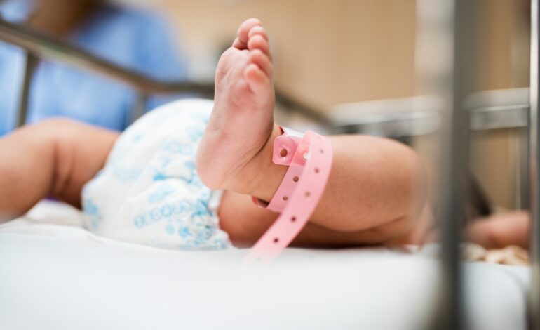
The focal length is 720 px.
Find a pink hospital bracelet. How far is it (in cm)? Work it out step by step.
Location: (298, 196)
Opposite edges: (267, 260), (323, 136)
Span in pixels = sqrt((323 - 267)^2 + (260 - 136)^2) = 136 px
Real span: about 6.5 cm
Depth = focal length * real span / span in pixels = 720 * 6.5 / 136 = 34.4 cm
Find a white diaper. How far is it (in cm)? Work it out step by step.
Location: (158, 184)
Opposite edges: (144, 243), (176, 101)
Span in pixels = sqrt((176 - 144)^2 + (243 - 101)^2) = 146 px
Real span: about 8.3 cm
Depth = focal length * real span / span in pixels = 720 * 8.3 / 146 = 40.9 cm
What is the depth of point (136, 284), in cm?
30.7
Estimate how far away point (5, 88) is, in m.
0.541
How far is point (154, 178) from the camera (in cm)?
40.9
